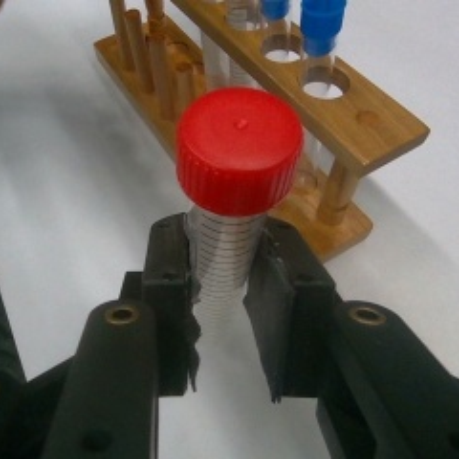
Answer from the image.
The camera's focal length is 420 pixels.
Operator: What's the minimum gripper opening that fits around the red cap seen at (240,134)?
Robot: 1.7 centimetres.
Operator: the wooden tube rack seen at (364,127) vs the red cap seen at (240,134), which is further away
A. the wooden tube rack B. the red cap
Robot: A
